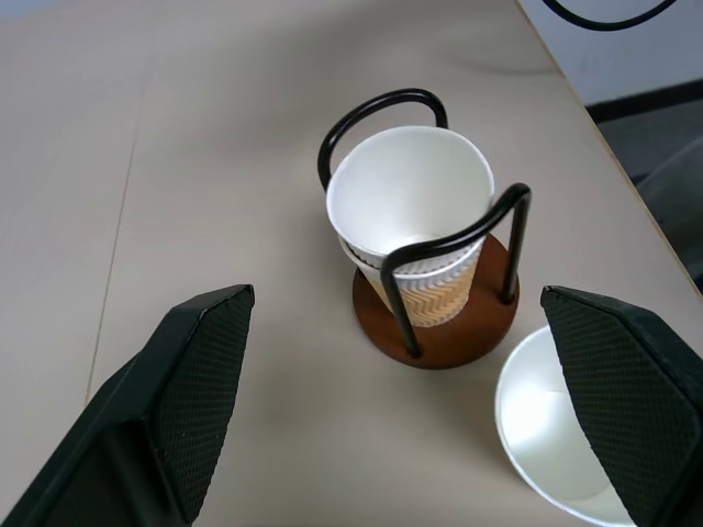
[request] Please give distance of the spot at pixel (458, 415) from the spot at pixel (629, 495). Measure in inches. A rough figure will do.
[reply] 7 in
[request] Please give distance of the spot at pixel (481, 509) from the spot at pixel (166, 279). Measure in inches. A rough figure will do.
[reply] 11 in
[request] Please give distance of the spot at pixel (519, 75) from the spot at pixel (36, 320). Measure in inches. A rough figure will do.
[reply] 18 in
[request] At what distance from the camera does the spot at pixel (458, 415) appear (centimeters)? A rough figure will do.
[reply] 25 cm
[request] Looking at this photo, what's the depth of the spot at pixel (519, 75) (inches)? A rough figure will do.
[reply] 14 in
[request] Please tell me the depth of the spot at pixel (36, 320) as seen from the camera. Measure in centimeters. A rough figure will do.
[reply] 35 cm
